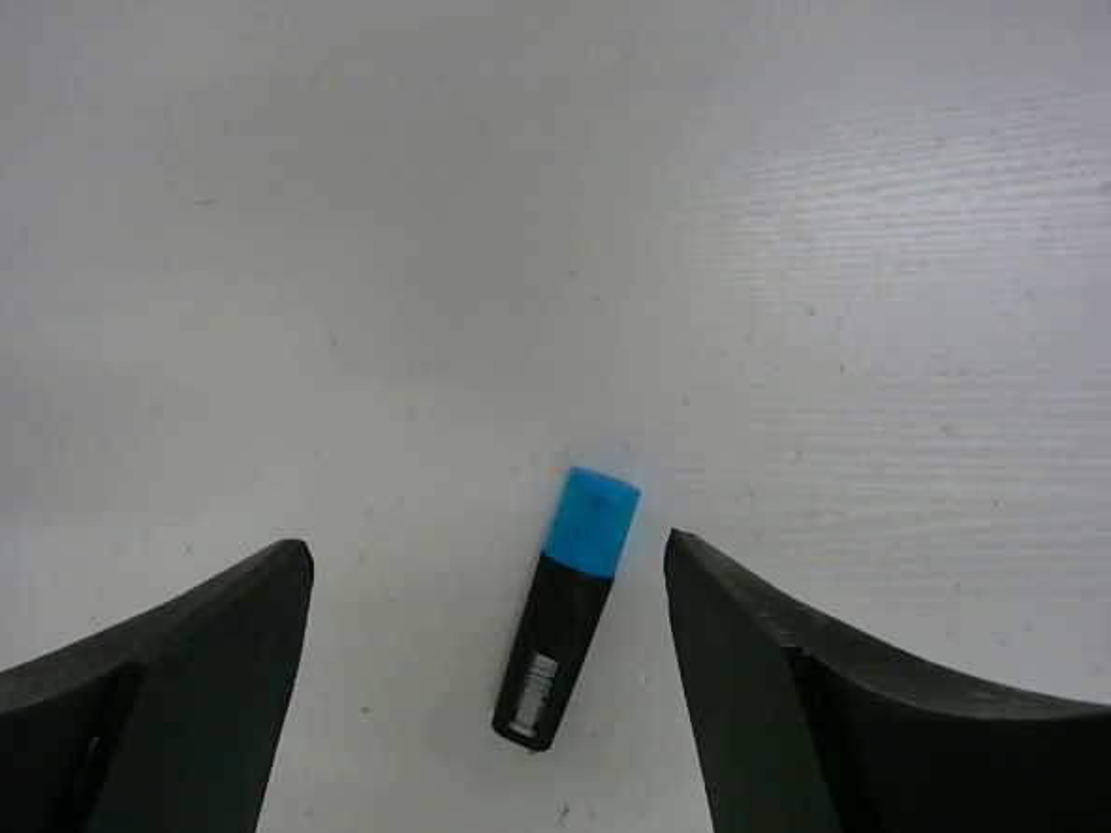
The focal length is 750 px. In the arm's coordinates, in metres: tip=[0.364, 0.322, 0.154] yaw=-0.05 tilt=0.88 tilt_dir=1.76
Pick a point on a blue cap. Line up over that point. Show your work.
Blue cap: pixel (594, 512)
Where the gripper would land: (588, 502)
Gap right in the picture ≈ 0.002 m
Gap up in the picture ≈ -0.003 m
Picture right, in the arm's axes = (cos(yaw), sin(yaw)) = (cos(-0.05), sin(-0.05)) = (0.999, -0.050)
Picture up, in the arm's axes = (-sin(yaw), cos(yaw)) = (0.050, 0.999)
Move = gap right × picture right + gap up × picture up = 0.002 × (0.999, -0.050) + (-0.003) × (0.050, 0.999) = (0.002, -0.003) m
Goal = tip + move = (0.364, 0.322) + (0.002, -0.003) = (0.366, 0.319) m
Distance to move = √(0.002² + (-0.003)²) = 0.004 m
Lined up before the move (within 0.02 m)? 0.004 < 0.02, so yes
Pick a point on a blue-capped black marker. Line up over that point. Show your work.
Blue-capped black marker: pixel (581, 550)
Where the gripper would land: (588, 502)
Gap right in the picture ≈ -0.002 m
Gap up in the picture ≈ -0.016 m
Picture right, in the arm's axes = (cos(yaw), sin(yaw)) = (cos(-0.05), sin(-0.05)) = (0.999, -0.050)
Picture up, in the arm's axes = (-sin(yaw), cos(yaw)) = (0.050, 0.999)
Move = gap right × picture right + gap up × picture up = -0.002 × (0.999, -0.050) + (-0.016) × (0.050, 0.999) = (-0.003, -0.016) m
Goal = tip + move = (0.364, 0.322) + (-0.003, -0.016) = (0.361, 0.306) m
Distance to move = √((-0.003)² + (-0.016)²) = 0.016 m
Lined up before the move (within 0.02 m)? 0.016 < 0.02, so yes
